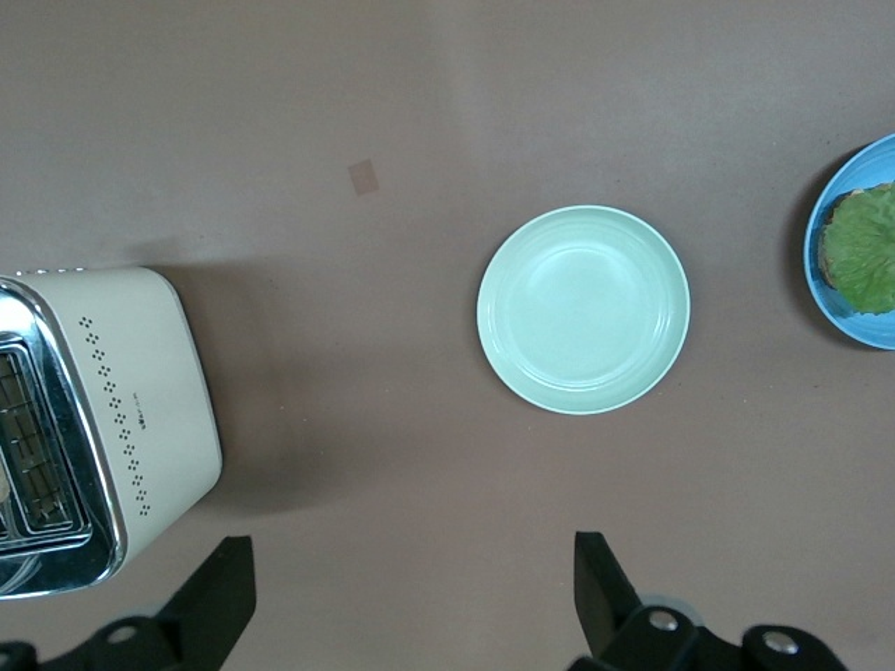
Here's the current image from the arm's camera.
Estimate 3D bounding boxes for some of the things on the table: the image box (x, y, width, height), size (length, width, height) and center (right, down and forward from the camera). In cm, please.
- mint green plate: [477, 205, 212, 209]; [19.6, 19.4, 1.7]; [13.0, -2.3, 52.7] cm

